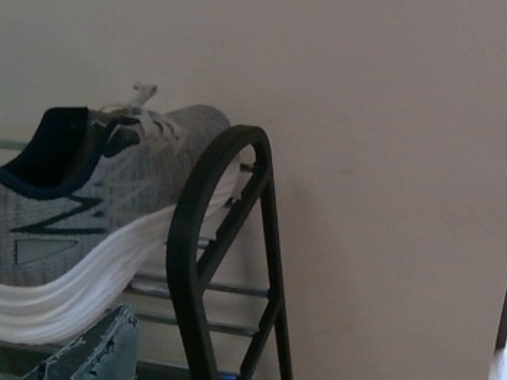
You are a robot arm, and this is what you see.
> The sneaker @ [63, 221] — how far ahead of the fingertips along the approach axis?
It's 21.6 cm.
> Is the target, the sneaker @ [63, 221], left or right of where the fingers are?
The answer is left.
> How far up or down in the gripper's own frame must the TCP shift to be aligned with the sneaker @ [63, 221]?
Move the gripper 11.7 cm down.
